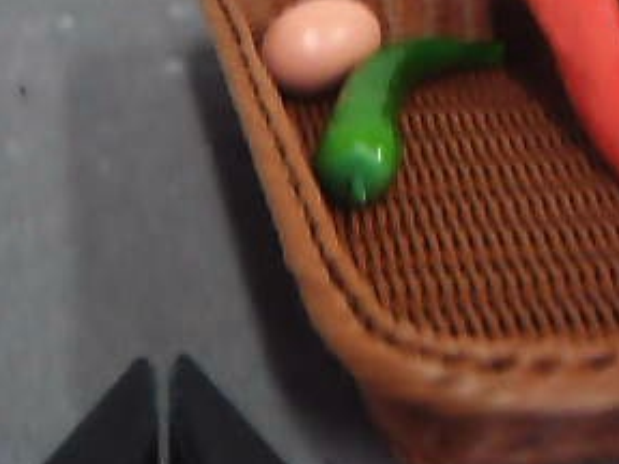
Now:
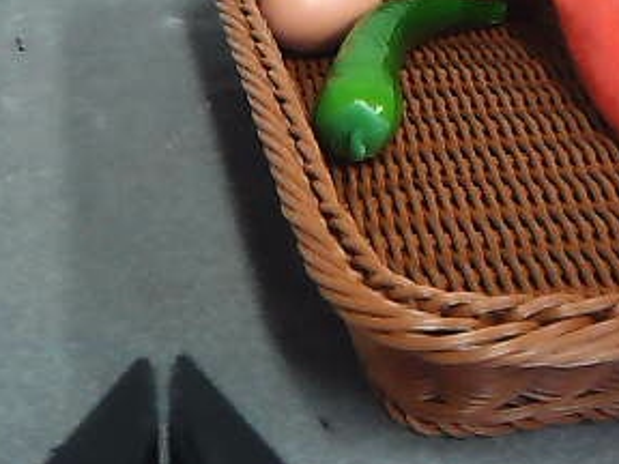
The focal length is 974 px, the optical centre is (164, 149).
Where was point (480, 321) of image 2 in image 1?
[482, 369]
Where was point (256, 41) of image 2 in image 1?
[257, 90]
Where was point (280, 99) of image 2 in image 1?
[281, 148]
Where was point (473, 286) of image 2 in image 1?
[476, 328]
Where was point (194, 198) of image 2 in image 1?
[197, 243]
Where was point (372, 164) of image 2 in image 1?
[374, 207]
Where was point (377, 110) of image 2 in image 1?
[377, 156]
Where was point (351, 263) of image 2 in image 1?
[353, 311]
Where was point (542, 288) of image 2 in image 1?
[545, 330]
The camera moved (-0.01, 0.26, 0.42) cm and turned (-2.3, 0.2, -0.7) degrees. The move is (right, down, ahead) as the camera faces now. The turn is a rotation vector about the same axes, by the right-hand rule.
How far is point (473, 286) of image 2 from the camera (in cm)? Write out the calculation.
In image 1: (476, 328)
Lens distortion: small
Corrected for the turn = (476, 328) rotated by (2.3, -0.2, 0.7) degrees = (468, 291)
Disparity in x = 468 - 473 = -5 px, too small to triangulate
Depth by eye ≈ 30.7 cm
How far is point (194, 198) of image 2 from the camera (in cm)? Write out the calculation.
In image 1: (197, 243)
Lens distortion: small
Corrected for the turn = (197, 243) rotated by (2.3, -0.2, 0.7) degrees = (193, 204)
Disparity in y = 204 - 198 = 6 px, too small to triangulate
Depth by eye ≈ 36.7 cm
